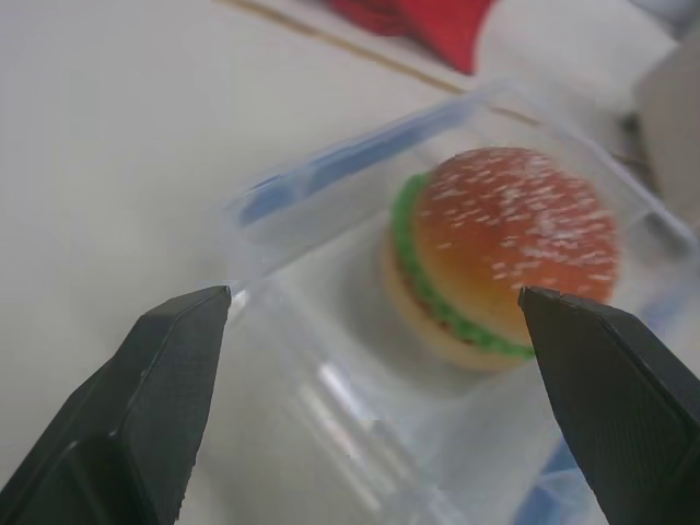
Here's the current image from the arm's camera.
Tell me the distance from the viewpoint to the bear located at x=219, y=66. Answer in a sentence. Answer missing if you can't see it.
missing
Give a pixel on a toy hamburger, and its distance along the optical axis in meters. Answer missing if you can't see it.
x=505, y=255, 0.144m
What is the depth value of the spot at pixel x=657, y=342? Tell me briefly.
Roughly 0.068m from the viewpoint.
